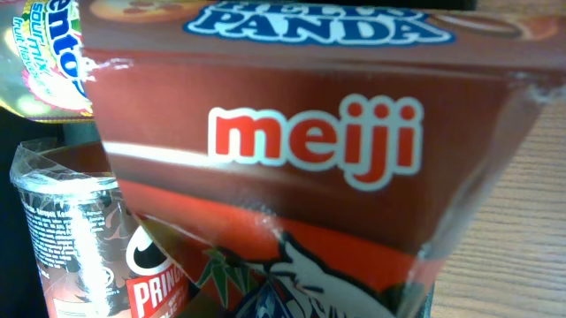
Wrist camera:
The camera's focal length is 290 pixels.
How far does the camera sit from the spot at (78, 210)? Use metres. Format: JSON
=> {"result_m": 0.107}
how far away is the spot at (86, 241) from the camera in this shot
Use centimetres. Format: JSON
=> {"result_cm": 11.1}
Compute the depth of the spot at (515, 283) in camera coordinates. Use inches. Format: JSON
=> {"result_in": 6.9}
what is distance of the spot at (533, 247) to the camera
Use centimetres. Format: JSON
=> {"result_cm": 16.9}
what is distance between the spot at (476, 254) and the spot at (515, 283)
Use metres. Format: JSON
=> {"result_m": 0.031}
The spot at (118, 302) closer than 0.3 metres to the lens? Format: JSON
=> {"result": true}
